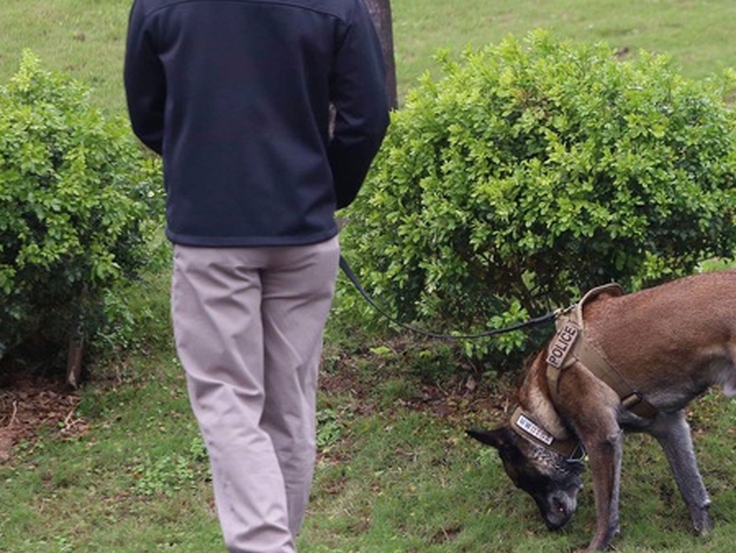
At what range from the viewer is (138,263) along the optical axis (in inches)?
602

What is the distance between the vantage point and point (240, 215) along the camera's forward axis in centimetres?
905

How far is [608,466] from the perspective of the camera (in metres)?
12.6

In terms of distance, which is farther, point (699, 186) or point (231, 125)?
point (699, 186)

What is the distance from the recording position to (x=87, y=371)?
1600cm

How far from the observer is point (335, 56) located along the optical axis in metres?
9.18

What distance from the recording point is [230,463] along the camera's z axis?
9.08 m

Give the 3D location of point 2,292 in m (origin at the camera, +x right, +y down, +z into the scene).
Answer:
(-1.81, 0.08, 14.46)

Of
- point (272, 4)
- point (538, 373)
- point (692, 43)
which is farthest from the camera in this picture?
point (692, 43)

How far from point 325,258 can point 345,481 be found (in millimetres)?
4872

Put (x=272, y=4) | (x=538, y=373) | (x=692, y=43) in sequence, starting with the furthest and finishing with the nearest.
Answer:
(x=692, y=43) → (x=538, y=373) → (x=272, y=4)

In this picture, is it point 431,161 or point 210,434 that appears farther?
point 431,161

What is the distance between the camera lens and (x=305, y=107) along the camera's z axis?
30.0ft

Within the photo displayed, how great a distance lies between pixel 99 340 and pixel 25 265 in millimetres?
1637

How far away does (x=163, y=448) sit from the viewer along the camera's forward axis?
14.7 meters

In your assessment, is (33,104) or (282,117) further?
(33,104)

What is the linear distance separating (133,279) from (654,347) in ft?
13.8

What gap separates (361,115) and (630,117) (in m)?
4.66

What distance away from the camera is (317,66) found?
9.12 metres

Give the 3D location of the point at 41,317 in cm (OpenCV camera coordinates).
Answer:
(-171, 21, 1528)

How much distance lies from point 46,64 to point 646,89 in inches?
435

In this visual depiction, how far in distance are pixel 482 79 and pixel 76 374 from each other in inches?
117

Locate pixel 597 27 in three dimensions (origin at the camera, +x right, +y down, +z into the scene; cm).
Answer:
(209, -227, 2640)
